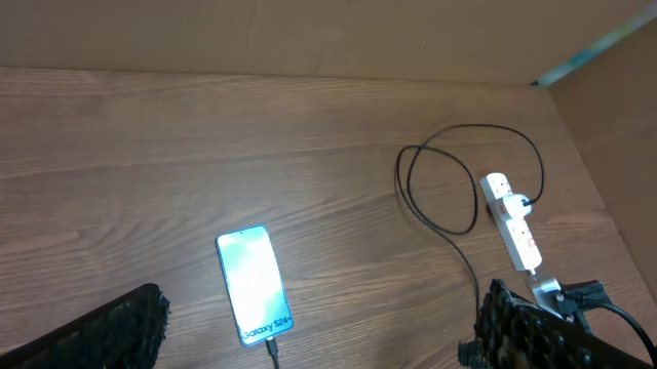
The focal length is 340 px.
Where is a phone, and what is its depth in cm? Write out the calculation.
Position in the image: (254, 283)
Endpoints: (238, 231), (269, 336)
Apparent span = sqrt((269 - 238)**2 + (336 - 231)**2) = 109 px
Real span ~ 15.5 cm
Depth = focal length * real span / apparent span = 340 * 15.5 / 109 = 48.3 cm
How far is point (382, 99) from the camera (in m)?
0.717
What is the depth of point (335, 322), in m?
0.509
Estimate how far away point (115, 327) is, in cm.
7.5
